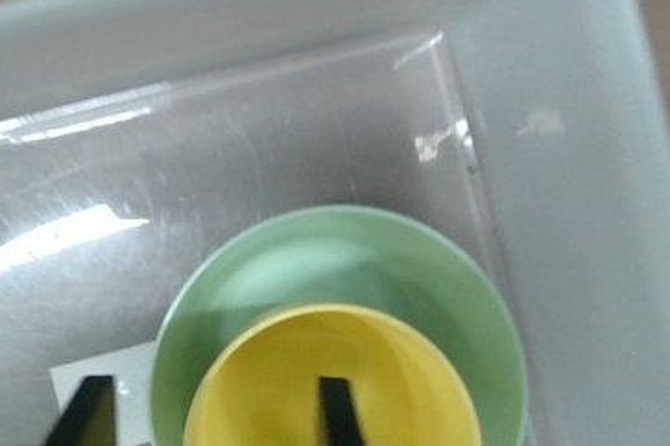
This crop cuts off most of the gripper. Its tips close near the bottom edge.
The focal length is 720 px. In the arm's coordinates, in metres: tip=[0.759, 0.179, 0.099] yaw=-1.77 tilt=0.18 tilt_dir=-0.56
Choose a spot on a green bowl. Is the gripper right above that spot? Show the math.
Green bowl: pixel (342, 258)
Spot straight below the gripper: (214, 396)
Error right in the image ≈ 0.048 m
Error up in the image ≈ 0.037 m
Image right, in the arm's axes = (cos(yaw), sin(yaw)) = (cos(-1.77), sin(-1.77)) = (-0.198, -0.980)
Image up, in the arm's axes = (-sin(yaw), cos(yaw)) = (0.980, -0.198)
Move = error right × image right + error up × image up = 0.048 × (-0.198, -0.980) + 0.037 × (0.980, -0.198) = (0.027, -0.054) m
New position = tip + move = (0.759, 0.179) + (0.027, -0.054) = (0.786, 0.125) m
Distance to move = √(0.027² + (-0.054)²) = 0.060 m
Lined up (within 0.02 m)? 0.060 ≥ 0.02, so no
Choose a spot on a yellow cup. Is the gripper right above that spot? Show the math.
Yellow cup: pixel (268, 443)
Spot straight below the gripper: (214, 396)
Error right in the image ≈ 0.017 m
Error up in the image ≈ -0.021 m
Image right, in the arm's axes = (cos(yaw), sin(yaw)) = (cos(-1.77), sin(-1.77)) = (-0.198, -0.980)
Image up, in the arm's axes = (-sin(yaw), cos(yaw)) = (0.980, -0.198)
Move = error right × image right + error up × image up = 0.017 × (-0.198, -0.980) + (-0.021) × (0.980, -0.198) = (-0.024, -0.013) m
New position = tip + move = (0.759, 0.179) + (-0.024, -0.013) = (0.735, 0.166) m
Distance to move = √((-0.024)² + (-0.013)²) = 0.027 m
Lined up (within 0.02 m)? 0.027 ≥ 0.02, so no
